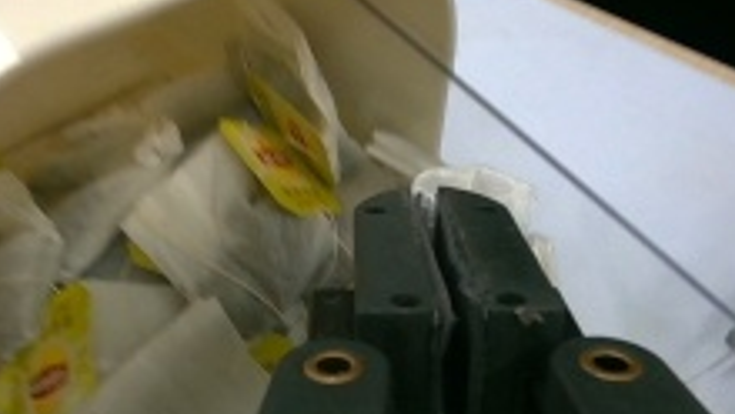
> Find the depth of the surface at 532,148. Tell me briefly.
From the lens, the surface at 532,148 is about 15.4 in away.
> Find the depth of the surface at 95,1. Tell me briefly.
From the lens, the surface at 95,1 is about 4.1 in away.
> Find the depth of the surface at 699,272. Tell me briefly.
From the lens, the surface at 699,272 is about 13.2 in away.
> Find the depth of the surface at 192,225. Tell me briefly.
From the lens, the surface at 192,225 is about 6.7 in away.
